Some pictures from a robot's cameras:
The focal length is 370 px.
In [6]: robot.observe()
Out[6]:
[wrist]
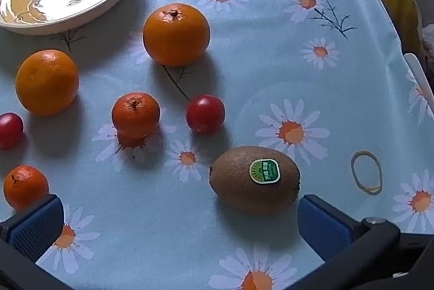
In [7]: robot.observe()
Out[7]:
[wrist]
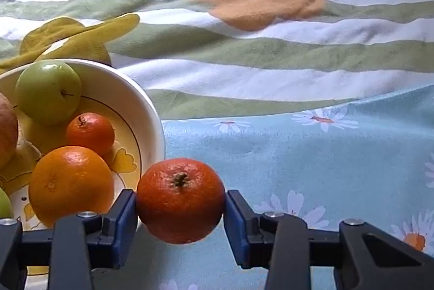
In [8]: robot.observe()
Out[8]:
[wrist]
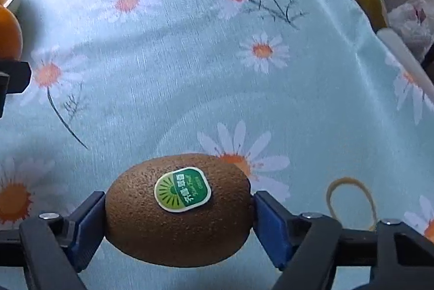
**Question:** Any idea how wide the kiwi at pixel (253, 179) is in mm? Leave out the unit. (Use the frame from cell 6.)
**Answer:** 67

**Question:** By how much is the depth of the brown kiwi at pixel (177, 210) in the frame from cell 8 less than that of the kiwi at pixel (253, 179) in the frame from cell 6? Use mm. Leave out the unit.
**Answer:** 126

